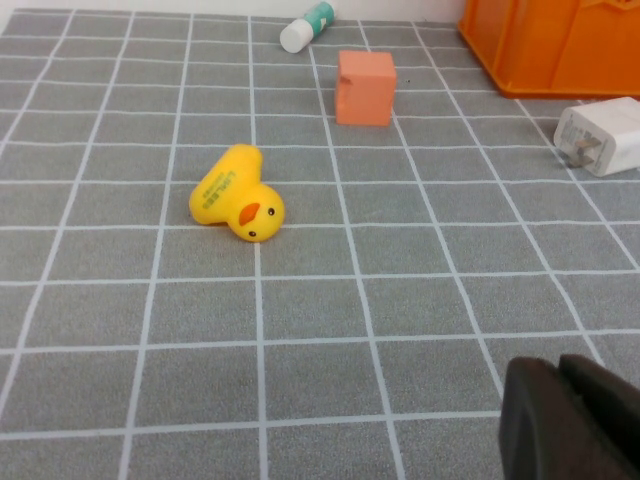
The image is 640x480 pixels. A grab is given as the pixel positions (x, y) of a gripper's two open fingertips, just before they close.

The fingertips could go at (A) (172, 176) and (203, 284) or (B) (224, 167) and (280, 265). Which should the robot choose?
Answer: B

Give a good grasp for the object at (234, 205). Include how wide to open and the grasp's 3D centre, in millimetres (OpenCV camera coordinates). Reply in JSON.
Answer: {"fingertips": [[167, 216], [304, 216]], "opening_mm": 70, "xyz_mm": [-41, -17, 312]}

